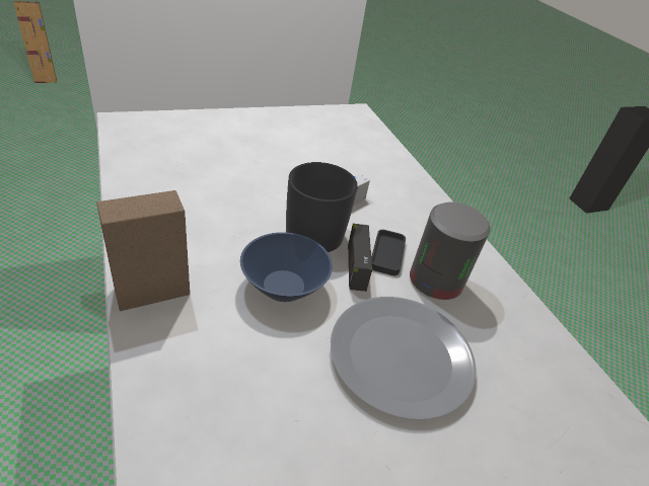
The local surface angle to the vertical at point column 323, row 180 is 2 degrees.
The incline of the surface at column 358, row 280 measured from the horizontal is 90 degrees.
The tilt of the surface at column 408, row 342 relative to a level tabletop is 0 degrees.
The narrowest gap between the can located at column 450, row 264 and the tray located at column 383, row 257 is 0.5 in.
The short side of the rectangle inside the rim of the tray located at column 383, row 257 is 1.5 in.
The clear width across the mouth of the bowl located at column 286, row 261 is 4.2 in.
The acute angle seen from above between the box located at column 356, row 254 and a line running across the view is 89 degrees.
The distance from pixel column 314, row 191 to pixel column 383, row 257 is 5.4 in.
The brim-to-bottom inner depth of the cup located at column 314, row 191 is 3.4 in.
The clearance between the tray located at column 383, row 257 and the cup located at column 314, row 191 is 1.8 in.
